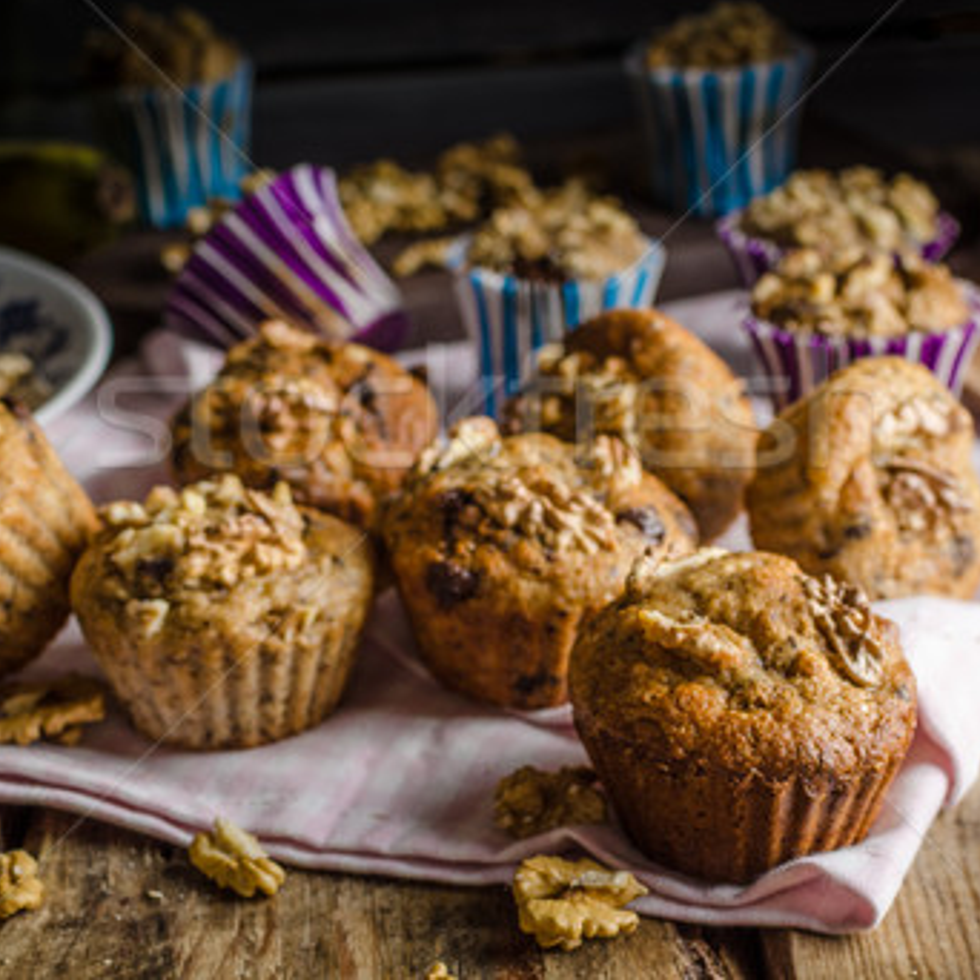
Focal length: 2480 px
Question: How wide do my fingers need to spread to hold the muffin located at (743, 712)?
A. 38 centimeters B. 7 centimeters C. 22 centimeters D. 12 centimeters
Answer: B.

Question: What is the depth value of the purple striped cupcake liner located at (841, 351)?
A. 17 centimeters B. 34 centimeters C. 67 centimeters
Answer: C.

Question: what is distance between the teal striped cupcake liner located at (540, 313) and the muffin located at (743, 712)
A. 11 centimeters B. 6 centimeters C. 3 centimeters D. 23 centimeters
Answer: D.

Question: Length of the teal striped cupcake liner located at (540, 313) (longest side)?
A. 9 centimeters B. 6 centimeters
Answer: B.

